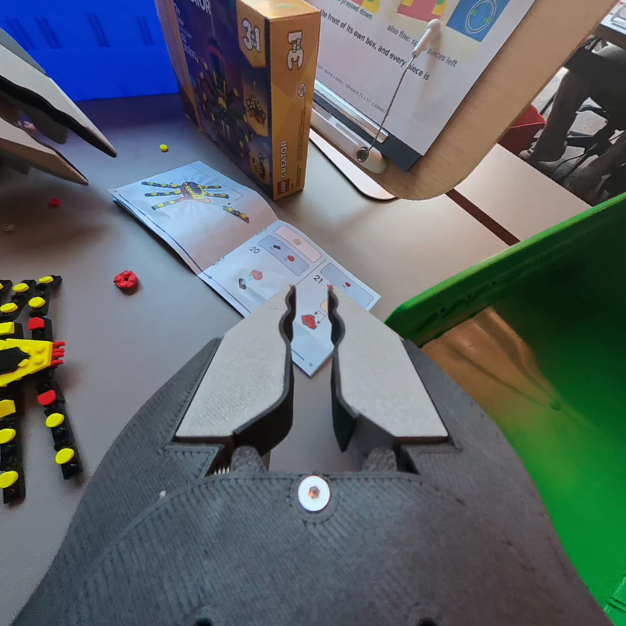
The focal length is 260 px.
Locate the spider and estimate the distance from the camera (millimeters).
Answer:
(27, 365), 166 millimeters

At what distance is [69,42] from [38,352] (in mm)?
342

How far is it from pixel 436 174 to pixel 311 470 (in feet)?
0.803

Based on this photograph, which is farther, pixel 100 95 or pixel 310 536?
pixel 100 95

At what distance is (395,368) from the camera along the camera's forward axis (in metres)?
0.083

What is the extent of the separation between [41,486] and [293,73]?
1.057 ft

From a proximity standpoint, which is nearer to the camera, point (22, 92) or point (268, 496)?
point (268, 496)

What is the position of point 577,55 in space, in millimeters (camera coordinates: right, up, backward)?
(1091, 1062, -1082)

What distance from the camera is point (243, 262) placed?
241 millimetres

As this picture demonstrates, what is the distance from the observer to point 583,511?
18.1cm

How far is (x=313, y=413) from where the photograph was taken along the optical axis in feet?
0.628

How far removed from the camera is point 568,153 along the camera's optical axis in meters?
1.717

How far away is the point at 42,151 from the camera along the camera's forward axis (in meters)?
0.205

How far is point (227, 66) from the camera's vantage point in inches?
8.77

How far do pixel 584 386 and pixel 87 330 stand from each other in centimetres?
40.9

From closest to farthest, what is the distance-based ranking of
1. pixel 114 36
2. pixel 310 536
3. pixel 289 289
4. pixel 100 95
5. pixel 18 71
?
1. pixel 310 536
2. pixel 289 289
3. pixel 18 71
4. pixel 114 36
5. pixel 100 95

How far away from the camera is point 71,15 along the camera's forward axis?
0.265m

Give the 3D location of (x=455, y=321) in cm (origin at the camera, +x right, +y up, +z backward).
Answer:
(12.1, -0.8, -22.2)
